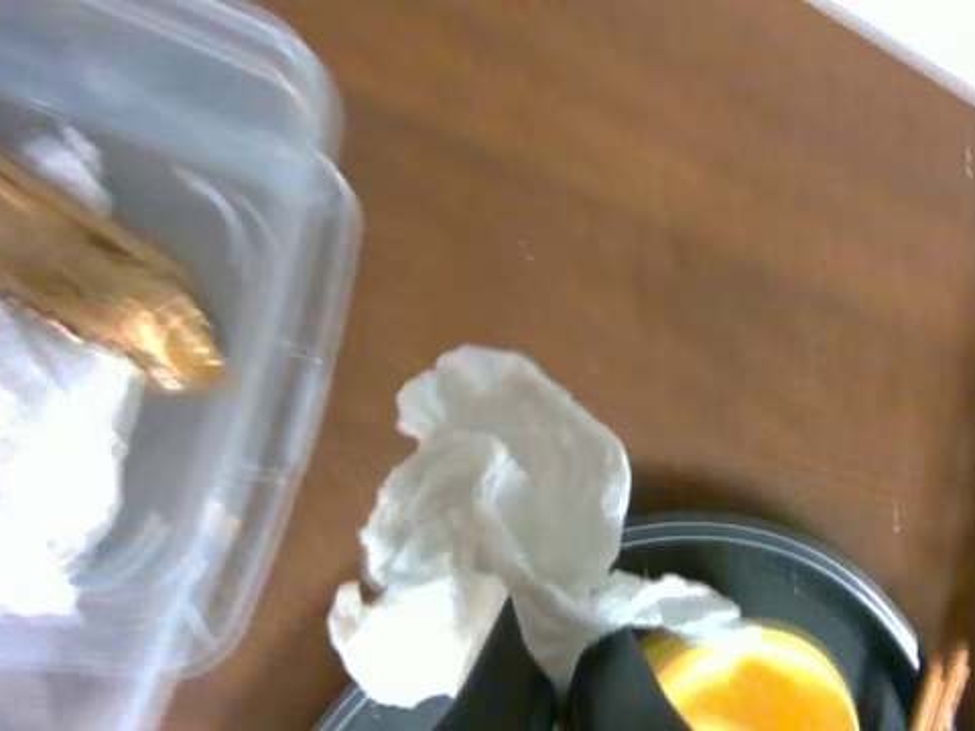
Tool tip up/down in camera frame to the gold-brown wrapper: up
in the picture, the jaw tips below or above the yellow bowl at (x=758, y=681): above
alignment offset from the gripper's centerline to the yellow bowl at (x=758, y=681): 8 centimeters to the right, 16 centimeters down
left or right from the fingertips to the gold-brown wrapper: left
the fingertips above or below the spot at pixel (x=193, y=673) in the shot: above
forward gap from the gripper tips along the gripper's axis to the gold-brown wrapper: 12 centimeters
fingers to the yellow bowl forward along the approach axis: 12 centimeters
